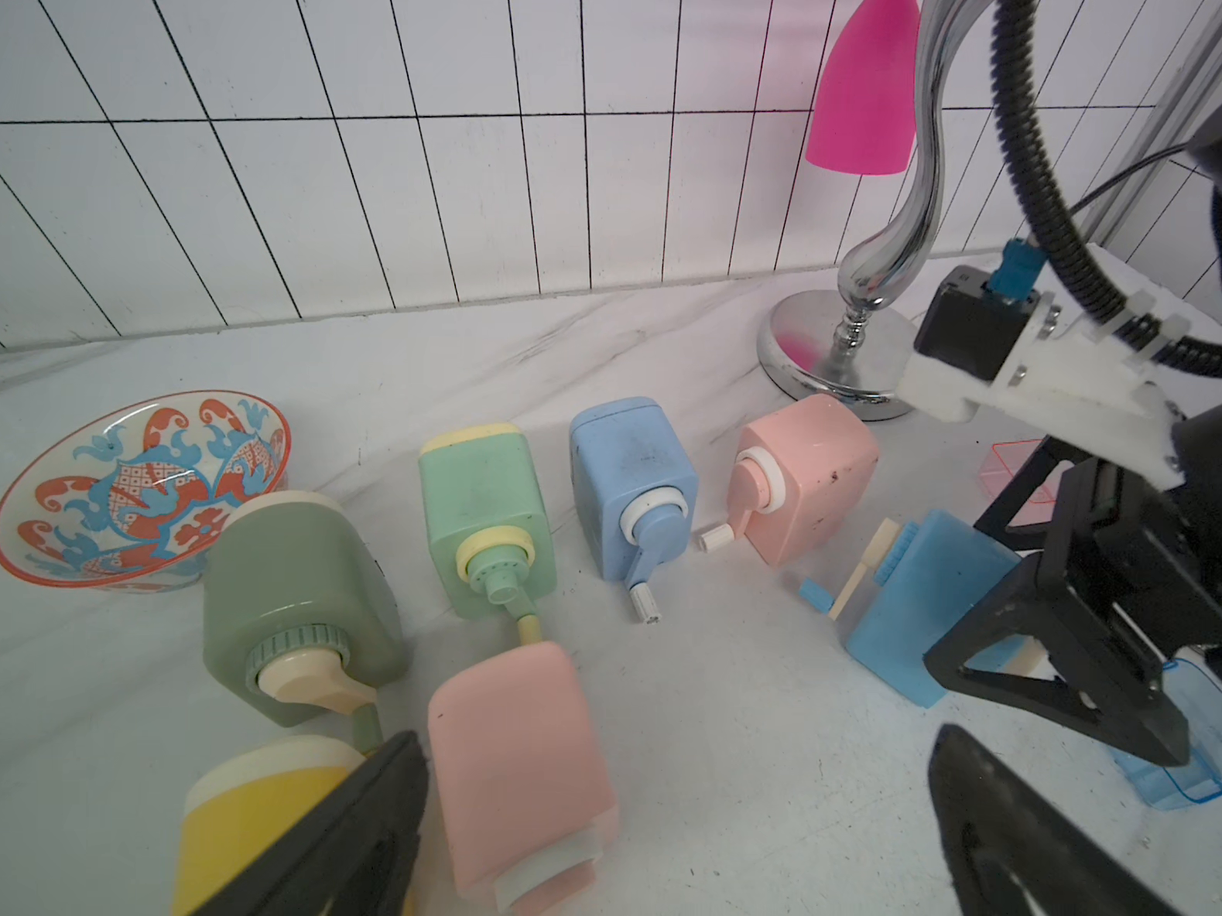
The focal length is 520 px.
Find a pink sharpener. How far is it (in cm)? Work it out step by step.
Position in the image: (530, 808)
Opposite edges: (440, 798), (605, 765)
Span in pixels = √((605 - 440)² + (798 - 765)²) = 168 px
True span ≈ 5.2 cm
Depth = focal length × true span / span in pixels = 520 × 5.2 / 168 = 16.1 cm
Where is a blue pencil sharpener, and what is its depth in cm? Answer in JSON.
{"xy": [633, 476], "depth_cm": 25.0}
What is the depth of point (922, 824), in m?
0.236
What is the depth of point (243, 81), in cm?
34.5
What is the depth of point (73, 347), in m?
0.382
